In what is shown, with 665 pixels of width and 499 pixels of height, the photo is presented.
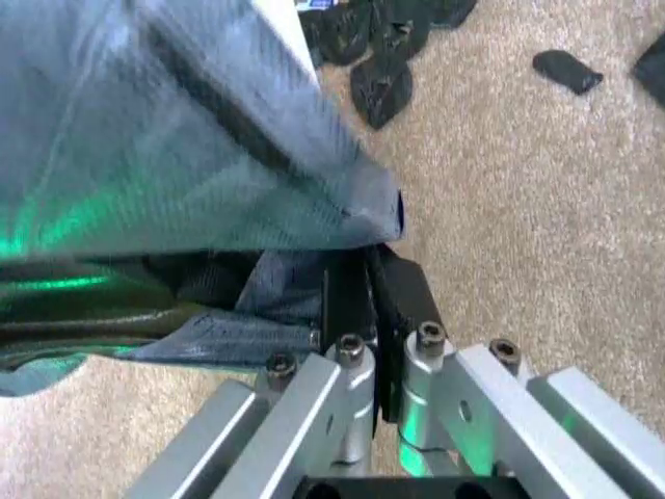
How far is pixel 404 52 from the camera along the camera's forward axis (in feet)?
1.158

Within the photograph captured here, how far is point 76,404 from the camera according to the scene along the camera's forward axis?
0.384 meters

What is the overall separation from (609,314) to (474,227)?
109 mm

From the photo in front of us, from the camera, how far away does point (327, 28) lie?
0.384 meters

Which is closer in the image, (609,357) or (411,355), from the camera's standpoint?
(411,355)

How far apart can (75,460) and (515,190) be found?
0.499 meters

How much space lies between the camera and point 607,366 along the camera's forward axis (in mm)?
245

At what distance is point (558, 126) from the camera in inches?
11.61

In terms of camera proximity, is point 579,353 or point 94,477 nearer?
point 579,353

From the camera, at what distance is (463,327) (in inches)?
11.07

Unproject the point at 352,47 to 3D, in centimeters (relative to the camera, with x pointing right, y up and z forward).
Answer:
(2.7, 16.9, 37.1)

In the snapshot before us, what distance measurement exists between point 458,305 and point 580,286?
9.2cm

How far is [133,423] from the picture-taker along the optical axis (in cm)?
35.5

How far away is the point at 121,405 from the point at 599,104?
0.519 metres

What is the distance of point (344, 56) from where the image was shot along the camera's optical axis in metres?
0.374

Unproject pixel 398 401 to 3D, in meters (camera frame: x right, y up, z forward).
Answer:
(0.020, -0.032, 0.096)
